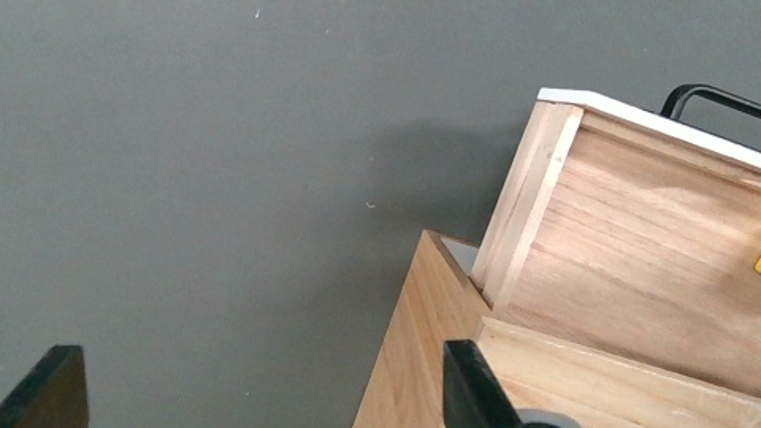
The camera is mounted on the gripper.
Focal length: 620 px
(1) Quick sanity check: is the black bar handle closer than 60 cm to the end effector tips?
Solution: Yes
